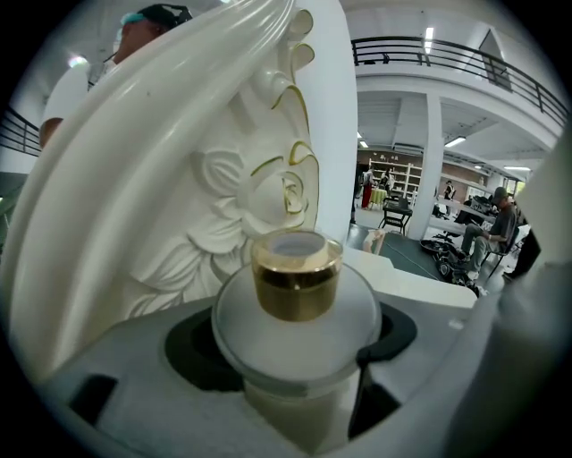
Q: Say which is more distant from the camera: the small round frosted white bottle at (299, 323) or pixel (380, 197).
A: Pixel (380, 197).
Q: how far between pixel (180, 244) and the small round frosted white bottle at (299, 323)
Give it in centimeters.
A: ~8.4 cm.
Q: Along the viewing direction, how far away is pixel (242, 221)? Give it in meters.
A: ~0.099 m.
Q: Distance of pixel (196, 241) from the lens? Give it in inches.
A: ~2.8 in.
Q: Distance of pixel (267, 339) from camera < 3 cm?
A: No.
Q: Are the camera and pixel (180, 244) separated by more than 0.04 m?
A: Yes.
